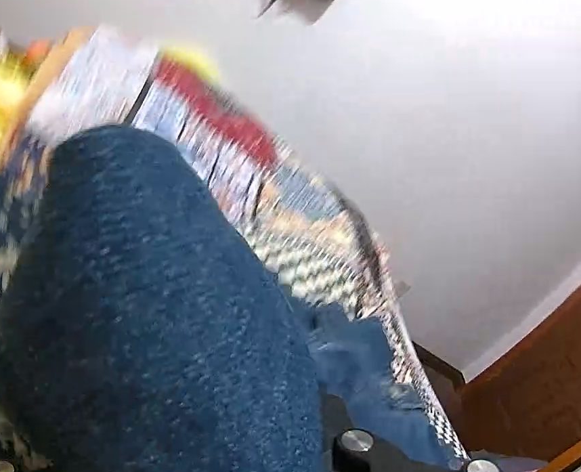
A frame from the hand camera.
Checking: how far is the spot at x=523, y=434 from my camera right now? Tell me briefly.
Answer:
The scene depth at the spot at x=523, y=434 is 168cm.
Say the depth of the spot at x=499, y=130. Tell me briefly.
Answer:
Measured from the camera, the spot at x=499, y=130 is 147cm away.
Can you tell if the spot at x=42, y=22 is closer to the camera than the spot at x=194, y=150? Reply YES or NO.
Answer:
NO
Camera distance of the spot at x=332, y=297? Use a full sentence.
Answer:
The estimated depth of the spot at x=332, y=297 from the camera is 50cm.
